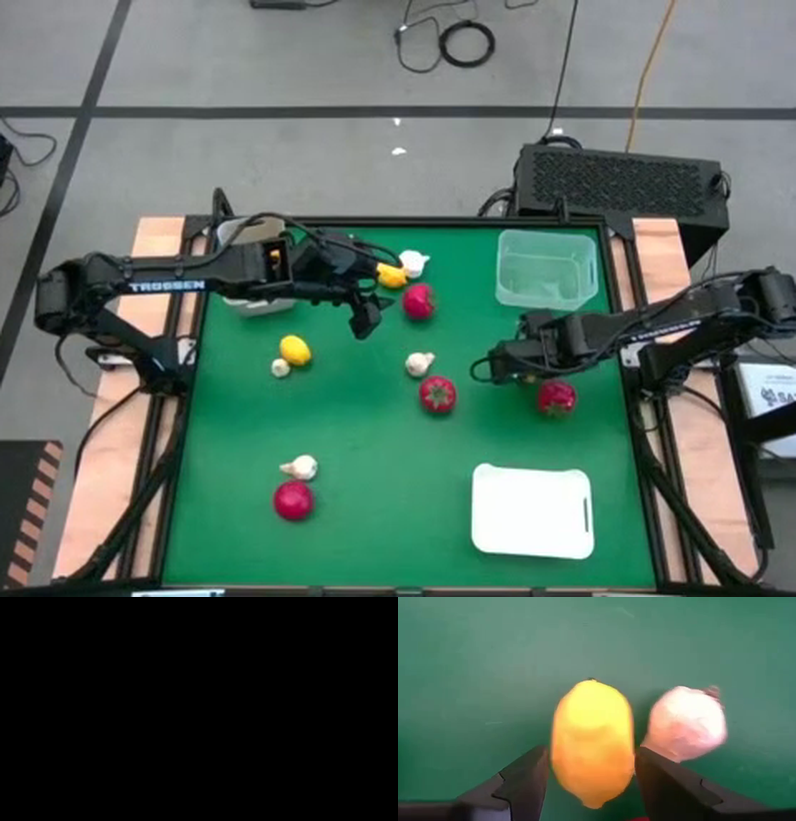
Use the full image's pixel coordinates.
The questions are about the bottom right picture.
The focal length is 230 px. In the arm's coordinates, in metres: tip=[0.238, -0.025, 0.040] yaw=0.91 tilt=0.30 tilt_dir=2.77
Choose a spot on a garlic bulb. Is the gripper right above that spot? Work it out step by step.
Garlic bulb: pixel (687, 723)
Going straight down, the gripper lands at: (594, 753)
Error right in the picture ≈ 0.048 m
Error up in the picture ≈ 0.013 m
Picture right, in the arm's axes = (cos(yaw), sin(yaw)) = (cos(0.91), sin(0.91)) = (0.614, 0.790)
Picture up, in the arm's axes = (-sin(yaw), cos(yaw)) = (-0.790, 0.614)
Move = error right × picture right + error up × picture up = 0.048 × (0.614, 0.790) + 0.013 × (-0.790, 0.614) = (0.019, 0.046) m
Target = tip + move = (0.238, -0.025) + (0.019, 0.046) = (0.257, 0.021) m
Length of the move = √(0.019² + 0.046²) = 0.050 m
Lined up (within 0.02 m)? 0.050 ≥ 0.02, so no
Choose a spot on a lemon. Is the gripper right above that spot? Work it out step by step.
Lemon: pixel (592, 742)
Going straight down, the gripper lands at: (594, 753)
Error right in the picture ≈ -0.001 m
Error up in the picture ≈ 0.005 m
Picture right, in the arm's axes = (cos(yaw), sin(yaw)) = (cos(0.91), sin(0.91)) = (0.614, 0.790)
Picture up, in the arm's axes = (-sin(yaw), cos(yaw)) = (-0.790, 0.614)
Move = error right × picture right + error up × picture up = -0.001 × (0.614, 0.790) + 0.005 × (-0.790, 0.614) = (-0.005, 0.002) m
Target = tip + move = (0.238, -0.025) + (-0.005, 0.002) = (0.233, -0.023) m
Length of the move = √((-0.005)² + 0.002²) = 0.005 m
Lined up (within 0.02 m)? 0.005 < 0.02, so yes
